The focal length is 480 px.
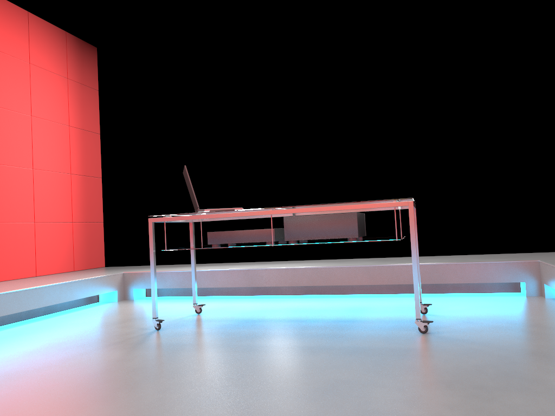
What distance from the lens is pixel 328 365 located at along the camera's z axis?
195cm

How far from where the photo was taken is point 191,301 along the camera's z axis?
13.3 ft

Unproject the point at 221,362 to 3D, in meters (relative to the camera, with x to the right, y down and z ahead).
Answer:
(-0.24, 0.67, 2.10)

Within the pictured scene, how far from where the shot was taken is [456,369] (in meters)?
1.82

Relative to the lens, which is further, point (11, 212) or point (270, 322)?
point (11, 212)

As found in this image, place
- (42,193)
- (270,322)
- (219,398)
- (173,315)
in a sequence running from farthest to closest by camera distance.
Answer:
(42,193)
(173,315)
(270,322)
(219,398)

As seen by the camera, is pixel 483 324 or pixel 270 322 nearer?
pixel 483 324

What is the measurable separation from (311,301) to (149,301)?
58.3 inches

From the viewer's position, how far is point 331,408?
1497 millimetres

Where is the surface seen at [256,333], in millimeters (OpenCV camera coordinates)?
(-117, 691, 2635)

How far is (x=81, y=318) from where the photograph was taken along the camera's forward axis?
11.3ft

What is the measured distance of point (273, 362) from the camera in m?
2.05

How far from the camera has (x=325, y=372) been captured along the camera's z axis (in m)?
1.86

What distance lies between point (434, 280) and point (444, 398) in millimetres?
2147

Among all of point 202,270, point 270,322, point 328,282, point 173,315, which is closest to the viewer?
point 270,322

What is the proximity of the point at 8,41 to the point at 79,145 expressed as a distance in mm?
1193

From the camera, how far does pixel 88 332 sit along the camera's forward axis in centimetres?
294

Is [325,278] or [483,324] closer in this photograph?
[483,324]

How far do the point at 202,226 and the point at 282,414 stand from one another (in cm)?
368

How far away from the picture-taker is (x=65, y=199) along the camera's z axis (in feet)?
15.9

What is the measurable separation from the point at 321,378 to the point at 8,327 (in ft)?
8.05

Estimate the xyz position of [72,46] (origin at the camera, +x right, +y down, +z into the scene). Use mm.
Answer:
(-2174, -1709, 5095)

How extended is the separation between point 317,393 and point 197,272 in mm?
2653
